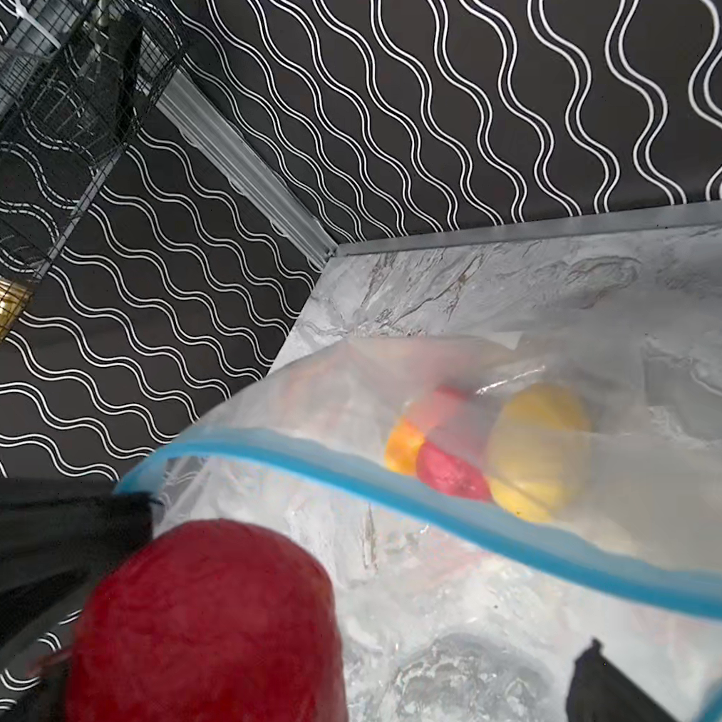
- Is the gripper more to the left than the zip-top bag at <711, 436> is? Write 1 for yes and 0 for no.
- 1
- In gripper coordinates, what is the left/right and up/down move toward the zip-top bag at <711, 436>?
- right by 22.1 cm, down by 5.0 cm
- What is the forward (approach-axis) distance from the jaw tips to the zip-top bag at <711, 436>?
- around 17.4 cm
